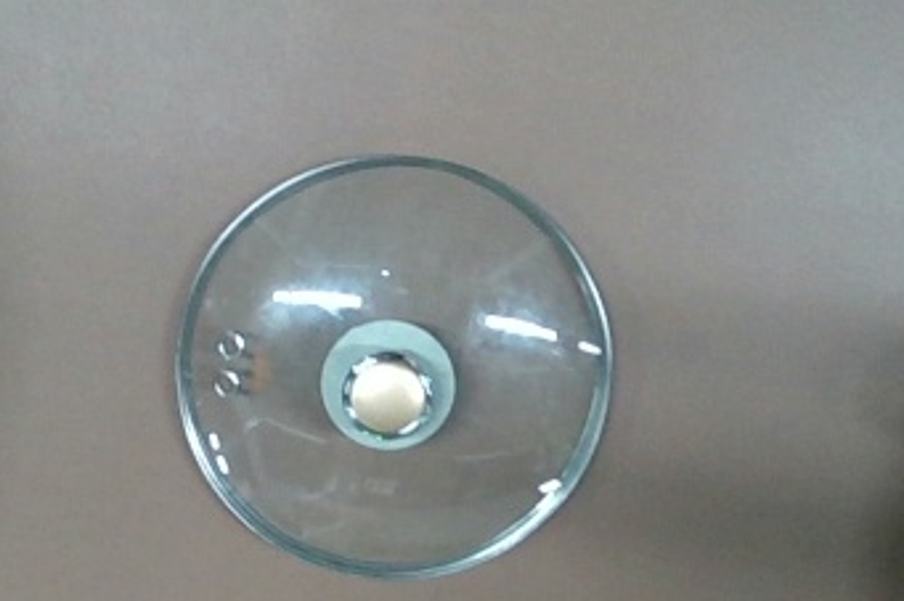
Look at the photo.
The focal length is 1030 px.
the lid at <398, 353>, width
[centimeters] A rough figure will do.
Approximately 24 cm
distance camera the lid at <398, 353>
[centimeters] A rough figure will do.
Approximately 53 cm
